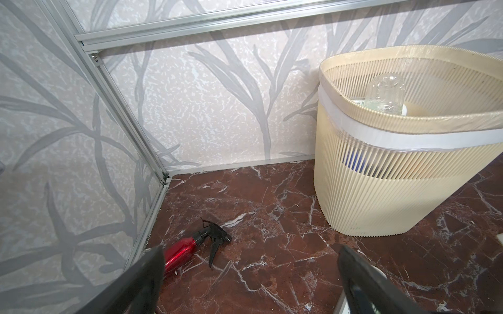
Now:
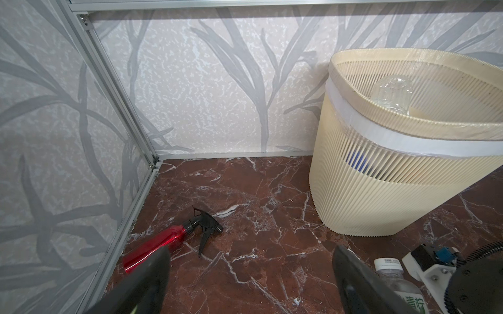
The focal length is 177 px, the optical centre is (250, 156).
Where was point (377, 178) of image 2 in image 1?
[374, 176]
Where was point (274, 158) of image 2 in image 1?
[279, 165]
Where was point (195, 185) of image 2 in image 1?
[203, 197]
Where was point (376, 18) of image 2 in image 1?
[362, 21]
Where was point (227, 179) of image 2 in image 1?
[233, 189]
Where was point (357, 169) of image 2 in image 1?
[353, 170]
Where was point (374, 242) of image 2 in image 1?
[385, 242]
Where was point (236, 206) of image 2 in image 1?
[244, 214]
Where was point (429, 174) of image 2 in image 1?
[425, 168]
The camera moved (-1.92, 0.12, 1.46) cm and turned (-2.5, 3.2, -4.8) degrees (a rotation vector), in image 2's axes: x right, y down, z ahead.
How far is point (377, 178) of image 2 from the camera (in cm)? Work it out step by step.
Match in image 1: (374, 176)
Lens distortion: small
With the camera's turn undone = (374, 176) rotated by (2.5, -3.2, 4.8) degrees = (358, 177)
Disparity in x = 358 - 377 = -19 px
Pixels from centre = 358 - 250 = 108 px
Depth = (focal length · move right - pixels from centre · move ahead) / disparity = (177 · (-1.92) - 108 · 1.46) / (-19) = (-339.84 - 157.68) / (-19) = -497.52 / (-19) = 26.2 cm
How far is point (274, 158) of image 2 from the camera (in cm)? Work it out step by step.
Match in image 1: (279, 165)
Lens distortion: small
With the camera's turn undone = (279, 165) rotated by (2.5, -3.2, 4.8) degrees = (268, 159)
Disparity in x = 268 - 274 = -6 px, too small to triangulate
Depth ≈ 57.4 cm
